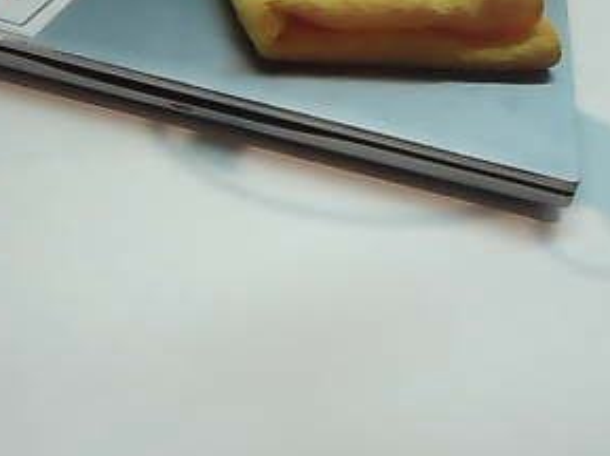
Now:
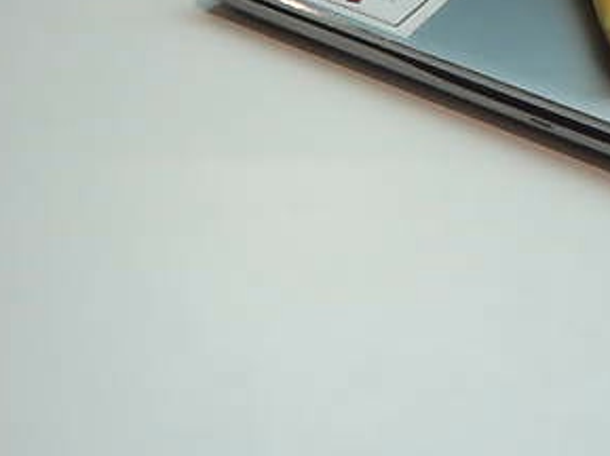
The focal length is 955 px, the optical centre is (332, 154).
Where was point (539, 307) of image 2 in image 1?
[185, 288]
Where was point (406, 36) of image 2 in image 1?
[33, 35]
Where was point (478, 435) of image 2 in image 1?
[124, 427]
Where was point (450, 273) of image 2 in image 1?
[93, 270]
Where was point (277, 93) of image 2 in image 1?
out of view
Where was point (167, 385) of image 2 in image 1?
out of view
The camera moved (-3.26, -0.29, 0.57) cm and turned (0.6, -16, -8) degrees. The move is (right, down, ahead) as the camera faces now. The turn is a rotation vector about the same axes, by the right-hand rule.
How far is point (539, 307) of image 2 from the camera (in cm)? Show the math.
Match in image 1: (185, 288)
Lens distortion: small
Without the rotation = (185, 288) rotated by (-0.6, 16, 8) degrees = (435, 294)
Disparity in x = 435 - 539 = -104 px
Pixels from centre = 435 - 332 = 103 px
Depth = (focal length × move right - pixels from centre × move ahead) / disparity = (955 × (-3.26) - 103 × 0.57) / (-104) = (-3113.3 - 58.71) / (-104) = -3172.01 / (-104) = 30.5 cm
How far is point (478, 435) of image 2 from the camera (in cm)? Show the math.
Match in image 1: (124, 427)
Lens distortion: small
Without the rotation = (124, 427) rotated by (-0.6, 16, 8) degrees = (357, 418)
Disparity in x = 357 - 478 = -121 px
Pixels from centre = 357 - 332 = 25 px
Depth = (focal length × move right - pixels from centre × move ahead) / disparity = (955 × (-3.26) - 25 × 0.57) / (-121) = (-3113.3 - 14.25) / (-121) = -3127.55 / (-121) = 25.8 cm
